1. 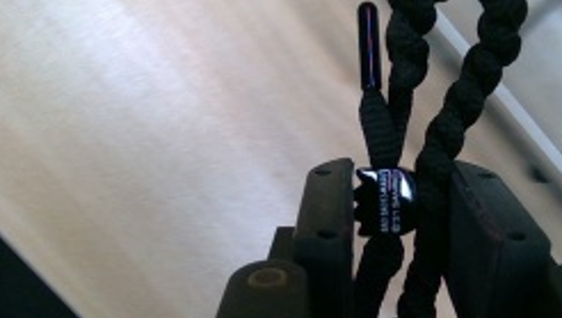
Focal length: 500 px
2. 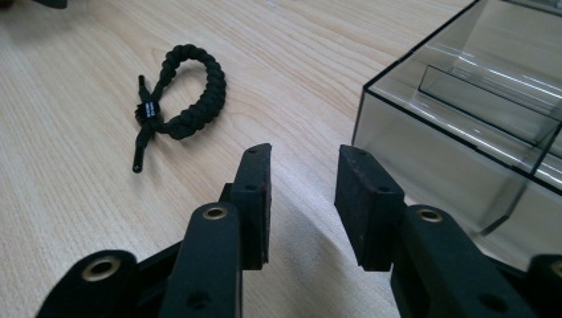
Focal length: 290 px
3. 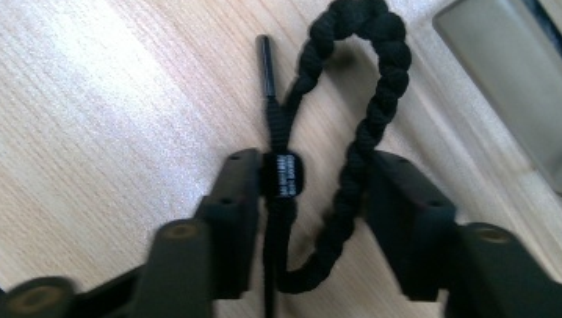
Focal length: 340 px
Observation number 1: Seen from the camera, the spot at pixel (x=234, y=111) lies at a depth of one hundred seventy-seven millimetres.
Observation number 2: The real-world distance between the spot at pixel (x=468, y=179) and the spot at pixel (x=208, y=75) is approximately one hundred forty-three millimetres.
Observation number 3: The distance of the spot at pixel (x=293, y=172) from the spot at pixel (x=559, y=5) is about ninety-two millimetres.
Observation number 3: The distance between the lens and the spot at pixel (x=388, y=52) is eighty-two millimetres.
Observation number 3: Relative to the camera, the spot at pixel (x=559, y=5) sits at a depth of ninety-eight millimetres.
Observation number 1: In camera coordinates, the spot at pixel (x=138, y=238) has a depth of one hundred eighty-nine millimetres.
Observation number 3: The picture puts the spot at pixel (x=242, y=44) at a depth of one hundred two millimetres.
